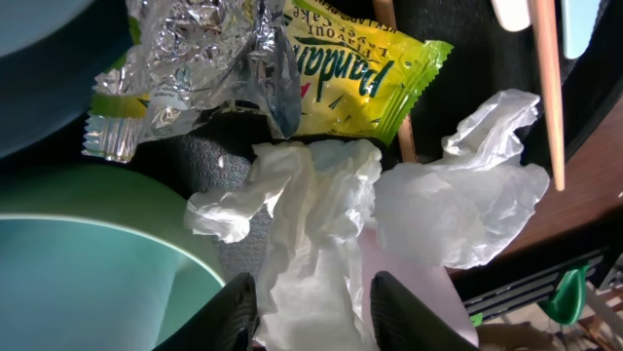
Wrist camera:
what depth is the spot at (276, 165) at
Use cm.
~11.0 centimetres.
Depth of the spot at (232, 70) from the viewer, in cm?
~9.1 centimetres.
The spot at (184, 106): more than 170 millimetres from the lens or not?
No.
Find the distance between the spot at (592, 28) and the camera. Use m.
~0.137 metres.
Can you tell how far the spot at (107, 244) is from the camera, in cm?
~11.6 centimetres.
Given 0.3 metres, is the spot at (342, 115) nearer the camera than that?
Yes.
